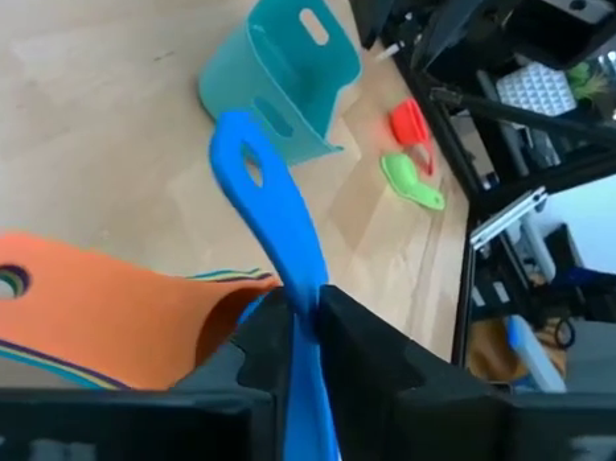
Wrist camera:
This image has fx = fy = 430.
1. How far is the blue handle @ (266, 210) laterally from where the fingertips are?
left 0.9 centimetres
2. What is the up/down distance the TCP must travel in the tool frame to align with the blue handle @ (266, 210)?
up 2.6 centimetres
